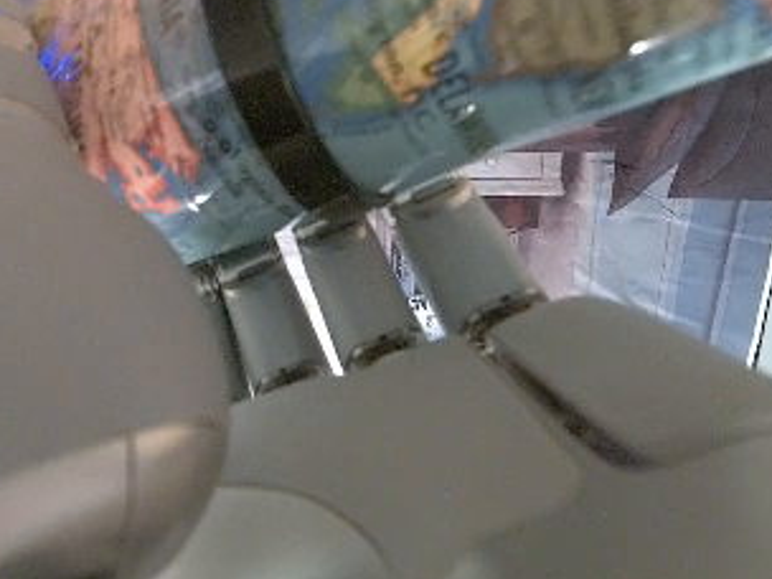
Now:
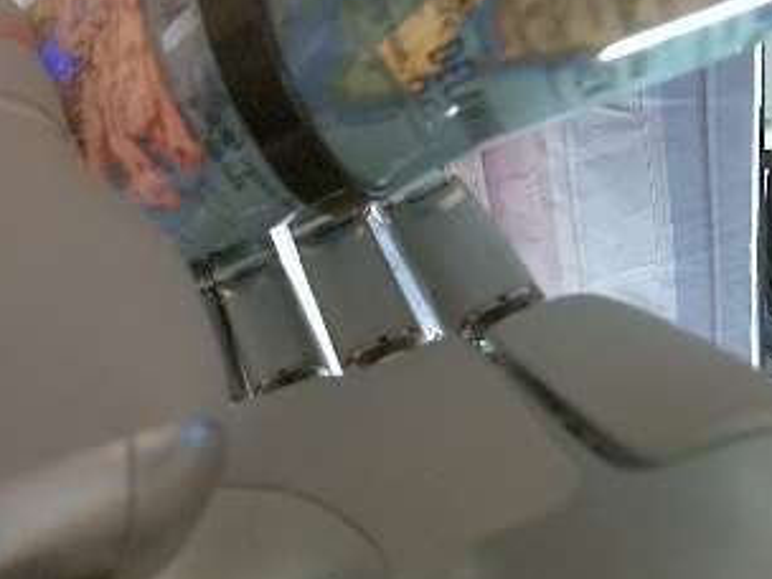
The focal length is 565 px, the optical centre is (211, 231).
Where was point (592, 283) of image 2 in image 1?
hidden
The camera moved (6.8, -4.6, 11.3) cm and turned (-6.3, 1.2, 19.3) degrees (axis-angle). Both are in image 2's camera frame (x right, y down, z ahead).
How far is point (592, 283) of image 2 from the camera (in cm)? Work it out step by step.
Match in image 1: hidden, so can't triangulate
Depth ~ 66.9 cm
